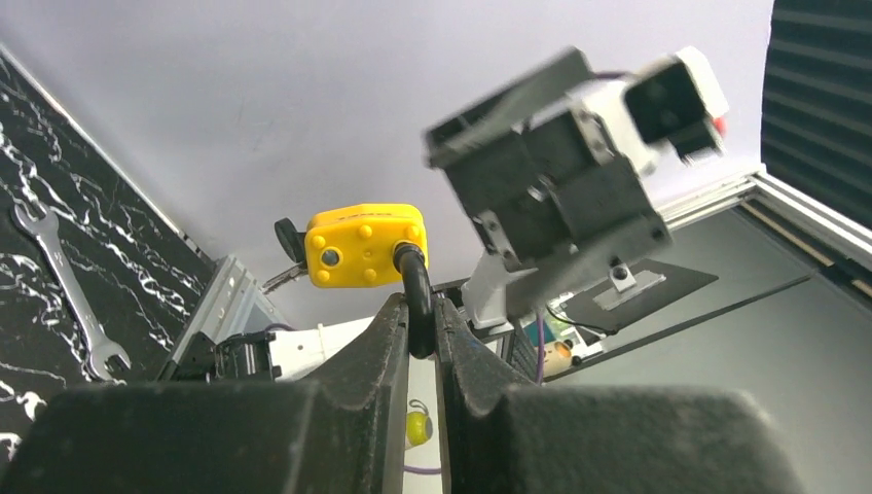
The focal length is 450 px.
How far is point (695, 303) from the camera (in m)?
3.25
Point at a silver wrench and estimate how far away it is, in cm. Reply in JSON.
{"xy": [40, 226], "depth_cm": 50.0}
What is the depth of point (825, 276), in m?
3.00
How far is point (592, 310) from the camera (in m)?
0.84
